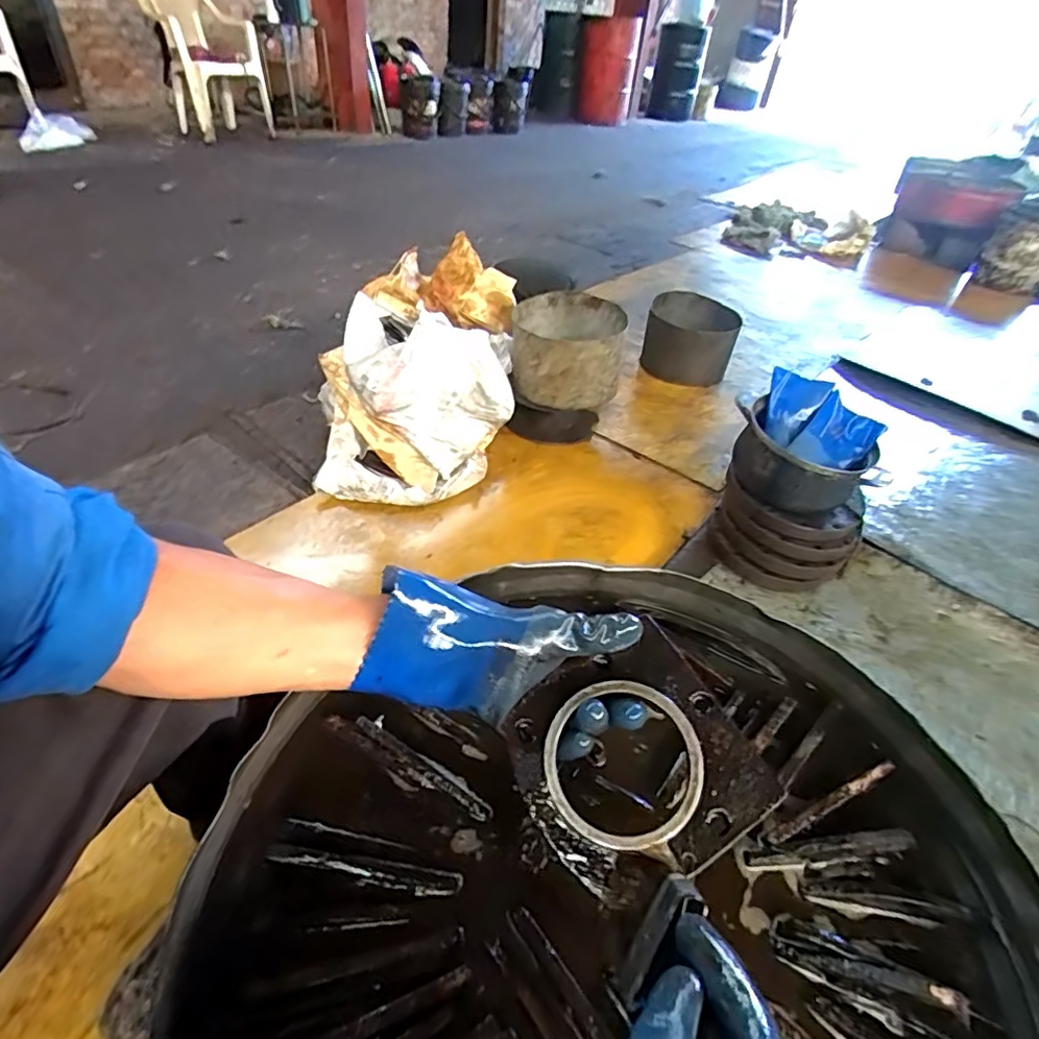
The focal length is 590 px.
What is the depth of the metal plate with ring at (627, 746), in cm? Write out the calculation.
Endpoints: (554, 673), (705, 867)
Real size ≈ 16.9 cm
Apparent size = √((705 - 554)² + (867 - 673)²) = 246 px
Distance = focal length · real size / apparent size = 590 · 16.9 / 246 = 40.5 cm
